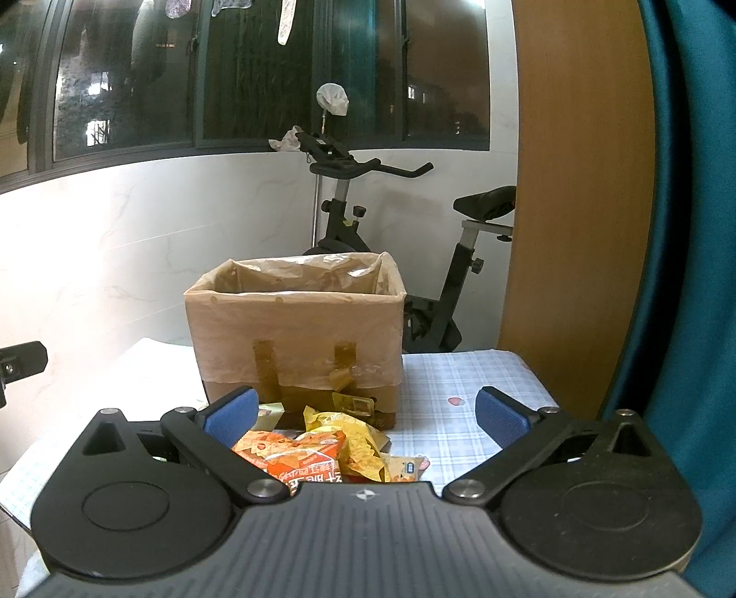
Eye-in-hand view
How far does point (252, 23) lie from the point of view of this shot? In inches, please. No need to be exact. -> 51 in.
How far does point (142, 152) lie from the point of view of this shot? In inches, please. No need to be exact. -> 43 in.
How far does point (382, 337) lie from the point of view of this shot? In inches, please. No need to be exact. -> 18 in.
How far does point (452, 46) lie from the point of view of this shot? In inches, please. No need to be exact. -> 47 in.
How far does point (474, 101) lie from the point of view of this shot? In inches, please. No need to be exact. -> 49 in.
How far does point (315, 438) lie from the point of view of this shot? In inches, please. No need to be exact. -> 15 in.
